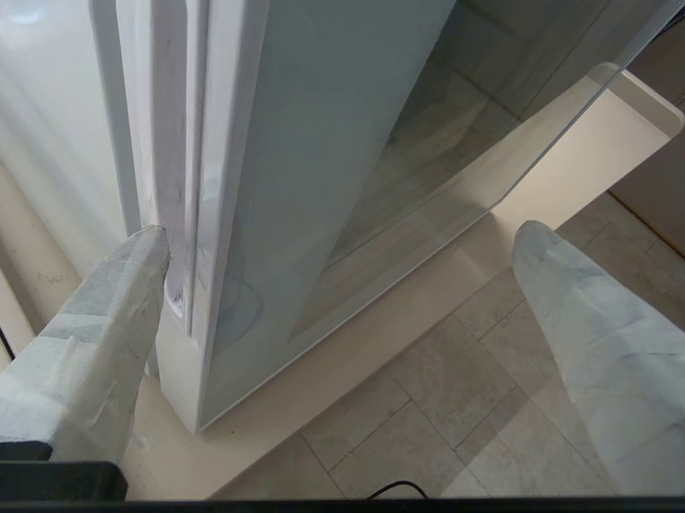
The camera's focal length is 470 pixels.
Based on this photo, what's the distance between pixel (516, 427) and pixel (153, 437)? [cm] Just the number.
137.2

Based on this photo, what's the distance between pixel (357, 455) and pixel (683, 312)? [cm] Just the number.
146.6

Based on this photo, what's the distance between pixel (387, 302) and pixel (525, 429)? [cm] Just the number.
125.2

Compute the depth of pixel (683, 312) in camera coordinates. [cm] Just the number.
189.1

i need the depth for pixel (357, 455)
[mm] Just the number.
1235

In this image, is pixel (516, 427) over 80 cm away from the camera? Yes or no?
yes

